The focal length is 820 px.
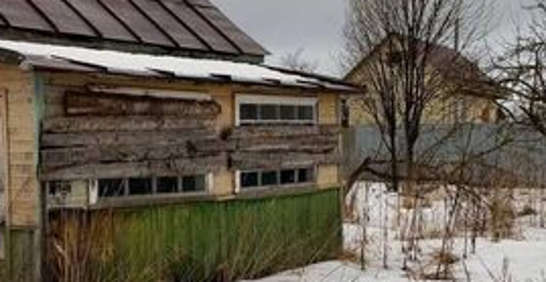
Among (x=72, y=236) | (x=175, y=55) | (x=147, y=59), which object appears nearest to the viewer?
(x=72, y=236)

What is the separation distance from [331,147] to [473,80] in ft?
14.3

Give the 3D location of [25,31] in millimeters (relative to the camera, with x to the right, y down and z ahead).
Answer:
(-2862, -1267, 9443)

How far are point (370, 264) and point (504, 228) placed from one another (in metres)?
3.08

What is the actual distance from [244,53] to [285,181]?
8.13 ft

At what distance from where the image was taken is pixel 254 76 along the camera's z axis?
33.3 feet

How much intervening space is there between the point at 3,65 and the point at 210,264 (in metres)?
3.22

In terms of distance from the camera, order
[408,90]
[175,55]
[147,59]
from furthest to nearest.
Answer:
[408,90], [175,55], [147,59]

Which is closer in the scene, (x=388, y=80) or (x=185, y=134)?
(x=185, y=134)

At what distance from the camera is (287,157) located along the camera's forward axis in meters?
10.6

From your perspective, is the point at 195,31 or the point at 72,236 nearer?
the point at 72,236

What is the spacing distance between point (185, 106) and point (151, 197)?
3.55 ft

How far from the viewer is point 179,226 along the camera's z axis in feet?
29.5

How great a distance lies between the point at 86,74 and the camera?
7.83 metres

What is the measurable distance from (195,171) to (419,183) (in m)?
5.58

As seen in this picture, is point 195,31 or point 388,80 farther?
point 388,80

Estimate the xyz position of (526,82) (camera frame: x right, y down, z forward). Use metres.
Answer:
(4.45, -1.04, 14.51)

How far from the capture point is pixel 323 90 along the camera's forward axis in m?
11.0

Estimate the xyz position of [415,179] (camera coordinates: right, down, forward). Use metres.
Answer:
(2.14, 0.58, 12.51)

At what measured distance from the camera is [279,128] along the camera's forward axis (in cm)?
1048

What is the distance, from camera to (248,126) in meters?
10.0

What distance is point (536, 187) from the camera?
19.4 m

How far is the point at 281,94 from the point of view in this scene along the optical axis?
1047 centimetres
